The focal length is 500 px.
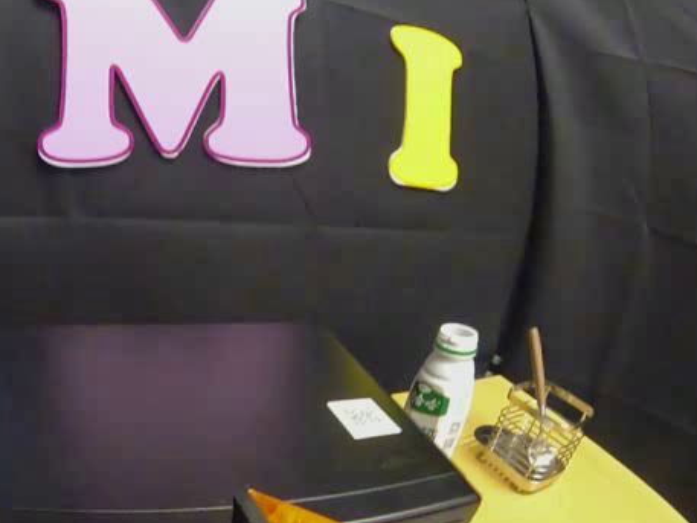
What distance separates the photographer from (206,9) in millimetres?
580

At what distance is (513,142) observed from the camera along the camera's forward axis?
0.96m

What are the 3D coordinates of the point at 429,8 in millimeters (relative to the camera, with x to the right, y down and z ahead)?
(203, -504, 796)

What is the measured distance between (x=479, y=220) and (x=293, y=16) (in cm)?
52.2

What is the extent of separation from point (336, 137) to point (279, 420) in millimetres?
564

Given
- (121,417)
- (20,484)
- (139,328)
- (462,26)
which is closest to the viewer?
(20,484)

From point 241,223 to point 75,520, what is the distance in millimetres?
555

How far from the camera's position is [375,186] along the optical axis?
0.78m

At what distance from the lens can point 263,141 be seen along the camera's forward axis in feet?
2.17

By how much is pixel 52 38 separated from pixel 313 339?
505mm

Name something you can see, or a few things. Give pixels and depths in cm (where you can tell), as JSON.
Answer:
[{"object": "small wire basket", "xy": [533, 439]}, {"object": "green label", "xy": [443, 386], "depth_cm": 42.8}, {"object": "black toaster oven", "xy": [116, 429], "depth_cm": 20.6}, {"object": "white sticker", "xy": [362, 420], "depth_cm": 25.9}]

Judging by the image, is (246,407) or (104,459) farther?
(246,407)

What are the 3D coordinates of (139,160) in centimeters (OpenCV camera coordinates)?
(-25.0, -14.8, 57.2)

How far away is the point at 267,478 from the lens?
0.20m

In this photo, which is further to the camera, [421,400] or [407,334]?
[407,334]

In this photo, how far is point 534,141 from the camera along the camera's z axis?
1011mm

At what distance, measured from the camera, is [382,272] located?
823mm

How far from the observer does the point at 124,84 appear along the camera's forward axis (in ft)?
1.77
